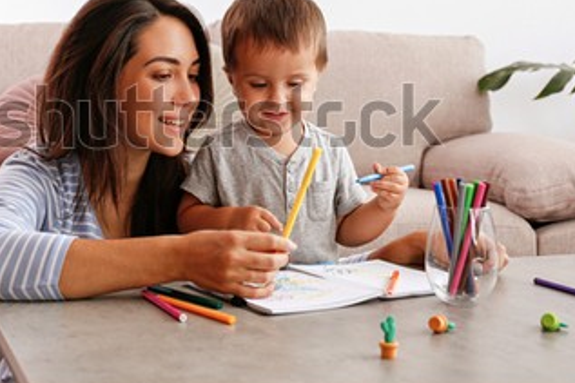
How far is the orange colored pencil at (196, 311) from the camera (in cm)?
115.9
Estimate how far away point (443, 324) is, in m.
1.111
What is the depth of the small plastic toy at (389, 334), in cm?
102.2
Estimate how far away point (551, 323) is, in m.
1.139
